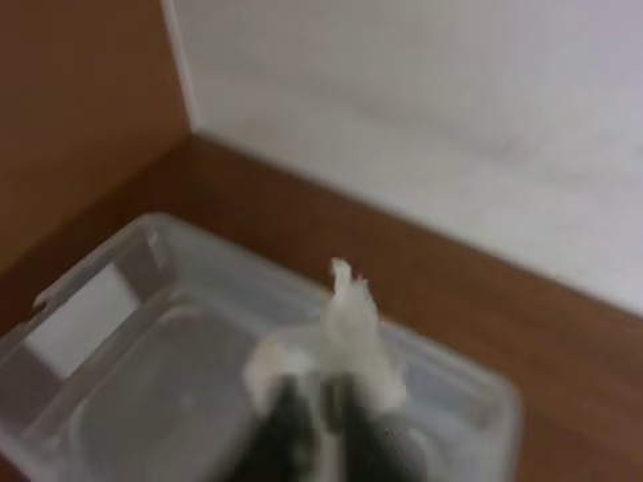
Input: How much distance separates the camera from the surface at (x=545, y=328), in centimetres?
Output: About 41.7 centimetres from the camera.
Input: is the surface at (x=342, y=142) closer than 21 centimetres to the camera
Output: no
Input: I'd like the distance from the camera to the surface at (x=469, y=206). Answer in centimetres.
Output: 45.4 centimetres.
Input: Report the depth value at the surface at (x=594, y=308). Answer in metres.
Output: Its depth is about 0.430 metres.
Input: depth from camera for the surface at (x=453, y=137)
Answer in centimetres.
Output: Depth: 41.1 centimetres.
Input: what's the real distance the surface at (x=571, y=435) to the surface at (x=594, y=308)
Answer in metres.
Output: It's about 0.139 metres.
